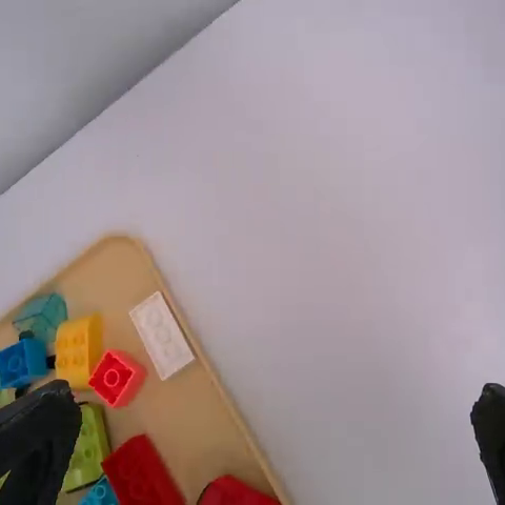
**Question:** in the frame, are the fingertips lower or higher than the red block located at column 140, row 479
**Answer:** Higher.

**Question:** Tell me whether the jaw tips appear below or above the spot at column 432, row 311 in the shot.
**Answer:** Below.

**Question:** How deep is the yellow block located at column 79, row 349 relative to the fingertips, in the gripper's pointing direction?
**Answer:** 7.7 inches.

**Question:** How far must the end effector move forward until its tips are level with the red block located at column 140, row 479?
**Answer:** 4.8 inches.

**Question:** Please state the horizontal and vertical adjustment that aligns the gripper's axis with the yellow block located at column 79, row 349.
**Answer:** Left: 6.2 inches / down: 5.6 inches.

